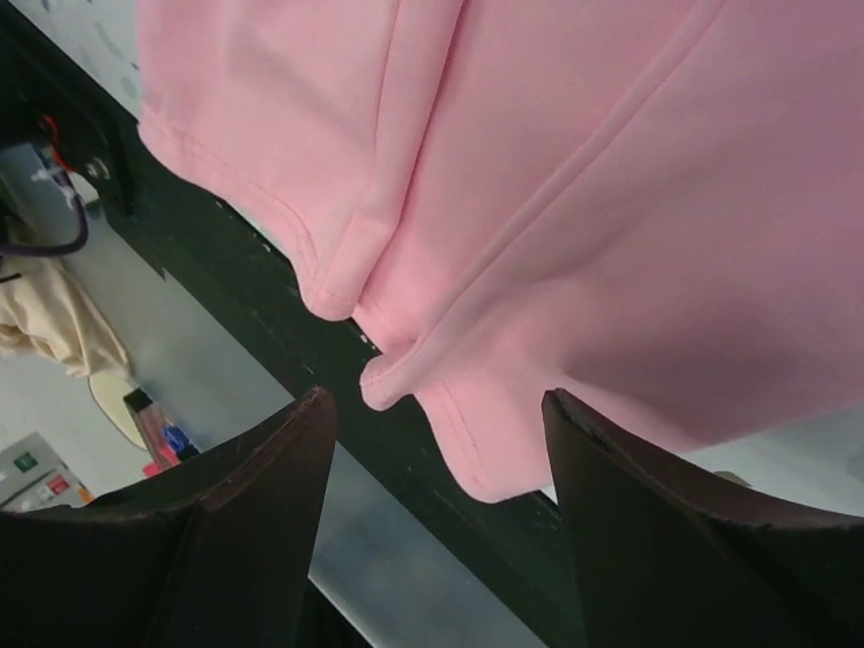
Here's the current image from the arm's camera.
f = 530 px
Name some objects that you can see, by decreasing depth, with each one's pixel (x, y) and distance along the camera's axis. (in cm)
1. beige cloth: [45, 311]; 54.5 cm
2. pink cloth: [651, 213]; 12.2 cm

